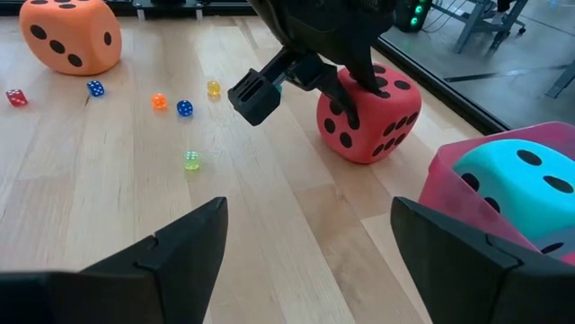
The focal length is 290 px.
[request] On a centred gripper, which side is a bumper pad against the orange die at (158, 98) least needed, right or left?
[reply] right
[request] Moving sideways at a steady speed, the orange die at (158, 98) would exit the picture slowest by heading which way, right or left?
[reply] right
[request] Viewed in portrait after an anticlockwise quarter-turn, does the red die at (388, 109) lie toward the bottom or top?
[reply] top
